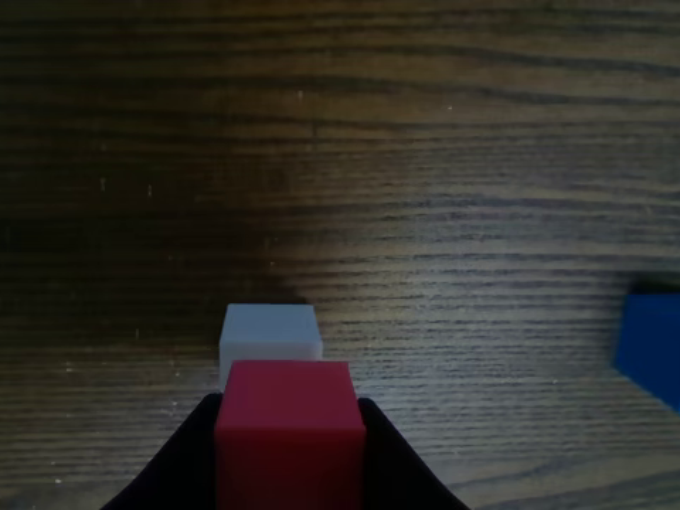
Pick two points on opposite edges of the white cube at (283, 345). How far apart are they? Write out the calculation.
Physical span ≈ 2.6 cm
Edge pixels: (220, 345), (322, 345)
Span in the image = 322 - 220 = 102 px
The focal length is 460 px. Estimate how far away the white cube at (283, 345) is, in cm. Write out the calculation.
Depth = focal length * physical span / span in the image = 460 * 2.6 / 102 = 11.7 cm
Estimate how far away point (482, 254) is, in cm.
13.8
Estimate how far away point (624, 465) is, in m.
0.159
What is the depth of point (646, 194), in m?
0.136
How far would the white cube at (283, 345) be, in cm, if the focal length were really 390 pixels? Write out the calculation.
Depth = focal length * physical span / span in the image = 390 * 2.6 / 102 = 9.9 cm
